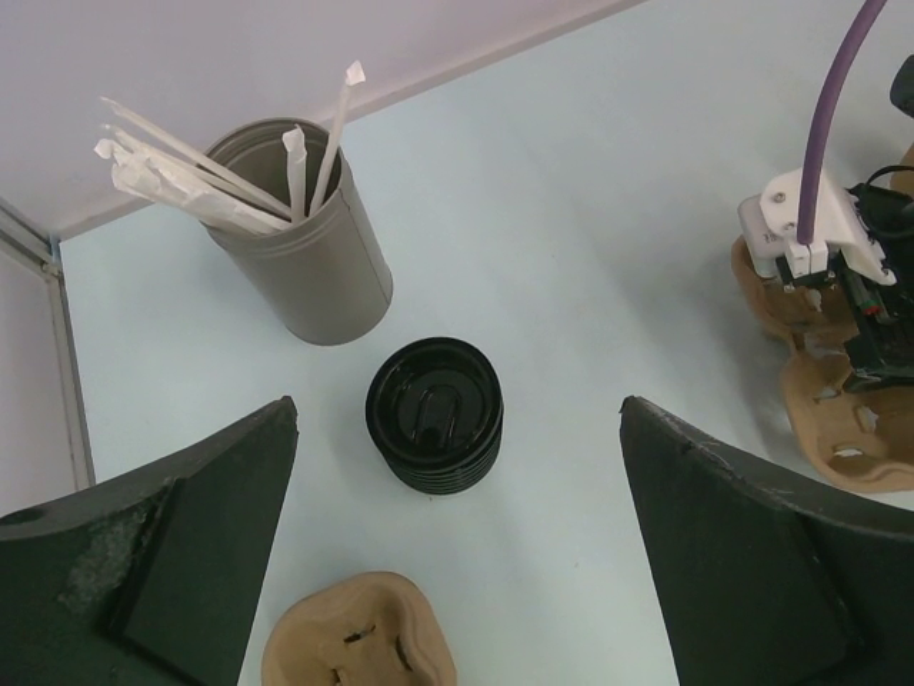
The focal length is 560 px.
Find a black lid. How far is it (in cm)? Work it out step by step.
Position in the image: (433, 408)
Opposite edges: (366, 415), (501, 415)
Size in pixels = 501 − 366 = 135 px
Actual size ≈ 8.7 cm
Depth = focal length × actual size ÷ size in pixels = 560 × 8.7 ÷ 135 = 36.1 cm
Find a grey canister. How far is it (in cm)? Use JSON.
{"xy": [322, 275], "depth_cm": 39.7}
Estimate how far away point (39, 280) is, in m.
0.551
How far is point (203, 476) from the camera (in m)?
0.097
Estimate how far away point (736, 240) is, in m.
0.438
